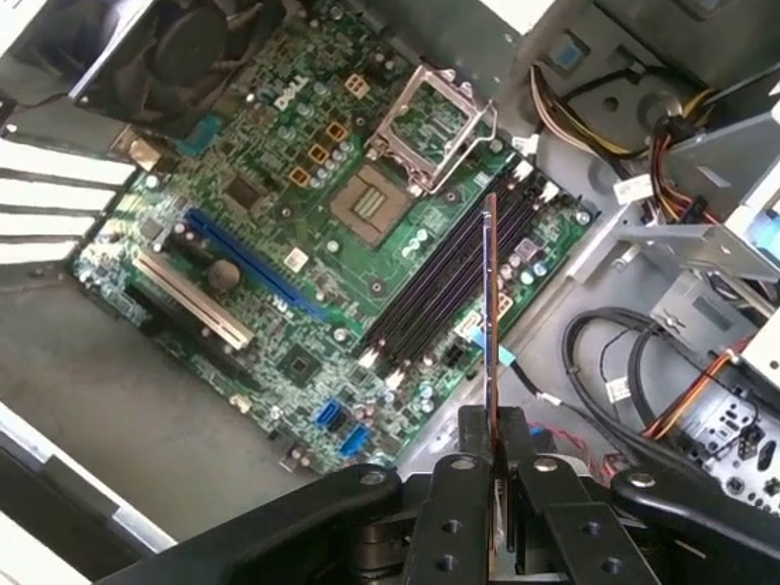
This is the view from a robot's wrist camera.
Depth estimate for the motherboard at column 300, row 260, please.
358 mm.

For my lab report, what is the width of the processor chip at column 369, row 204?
Close to 39 mm.

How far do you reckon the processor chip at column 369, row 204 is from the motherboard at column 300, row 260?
Roughly 58 mm in a straight line.

